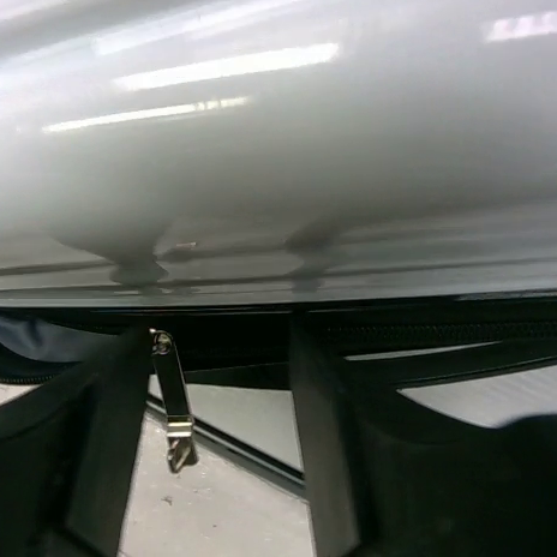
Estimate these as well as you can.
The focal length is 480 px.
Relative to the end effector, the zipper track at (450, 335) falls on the right.
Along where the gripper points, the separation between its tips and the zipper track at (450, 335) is 9 mm.
